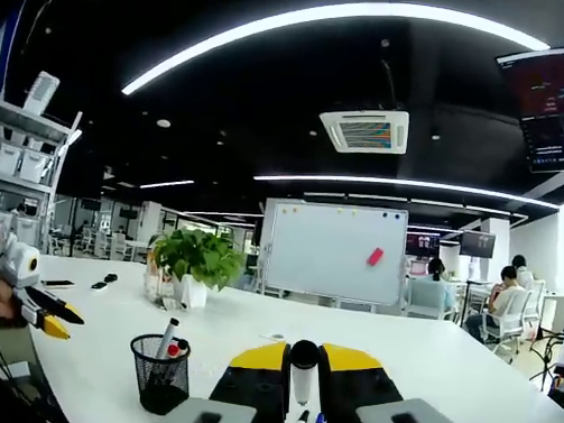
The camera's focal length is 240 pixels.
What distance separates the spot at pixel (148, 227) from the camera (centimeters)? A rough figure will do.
About 532 centimeters.
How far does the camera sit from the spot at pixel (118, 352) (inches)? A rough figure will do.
About 13 inches.
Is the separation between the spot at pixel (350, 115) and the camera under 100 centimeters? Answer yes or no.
No.
